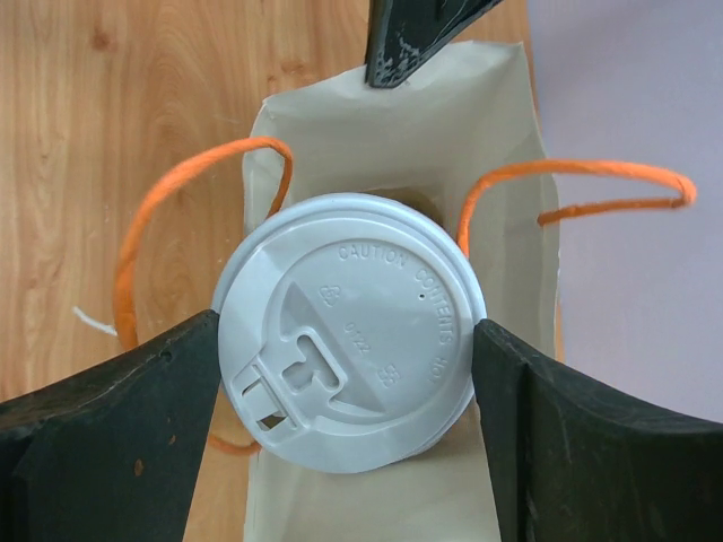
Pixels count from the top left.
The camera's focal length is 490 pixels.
point (227, 212) depth from viewpoint = 40.4 cm
depth order point (603, 424) vs point (662, 255) - farther = point (662, 255)
point (679, 26) distance from lens = 58.1 cm
estimated depth of point (127, 195) = 35.8 cm
depth of point (469, 114) = 22.8 cm
point (268, 90) observed depth = 44.2 cm
Euclidean point (227, 212)–point (603, 424) = 37.4 cm
